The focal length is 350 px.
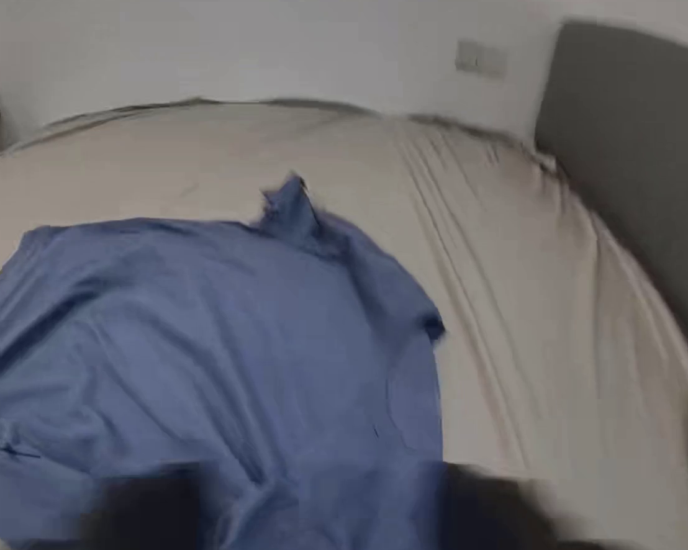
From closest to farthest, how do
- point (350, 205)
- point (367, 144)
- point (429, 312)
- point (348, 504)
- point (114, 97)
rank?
point (348, 504) < point (429, 312) < point (350, 205) < point (367, 144) < point (114, 97)

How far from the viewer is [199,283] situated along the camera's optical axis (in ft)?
1.382

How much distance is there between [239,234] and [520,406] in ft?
1.438

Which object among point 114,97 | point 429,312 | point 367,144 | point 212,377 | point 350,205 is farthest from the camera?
point 114,97

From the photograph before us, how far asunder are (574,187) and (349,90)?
766 mm

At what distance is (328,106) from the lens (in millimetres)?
1144

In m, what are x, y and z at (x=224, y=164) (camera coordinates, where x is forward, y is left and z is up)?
(0.706, 0.249, 0.240)

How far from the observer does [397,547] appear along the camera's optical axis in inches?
8.53

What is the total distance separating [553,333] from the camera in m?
0.434

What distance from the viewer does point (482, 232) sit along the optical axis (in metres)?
0.605

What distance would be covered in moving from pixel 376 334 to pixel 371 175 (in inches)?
16.89

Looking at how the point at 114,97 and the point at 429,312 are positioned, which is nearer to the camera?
the point at 429,312

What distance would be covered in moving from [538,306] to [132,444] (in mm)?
534

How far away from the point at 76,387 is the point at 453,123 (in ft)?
4.216

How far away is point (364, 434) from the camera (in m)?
0.296

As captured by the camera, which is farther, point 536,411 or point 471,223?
point 471,223

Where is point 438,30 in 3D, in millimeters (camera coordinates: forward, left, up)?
(955, -313, 797)

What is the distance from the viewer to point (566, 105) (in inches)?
35.31

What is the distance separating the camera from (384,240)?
0.539 m

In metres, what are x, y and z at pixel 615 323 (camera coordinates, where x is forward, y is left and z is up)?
(0.473, -0.451, -0.063)

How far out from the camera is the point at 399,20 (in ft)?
3.098

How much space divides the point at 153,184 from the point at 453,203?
1.937ft
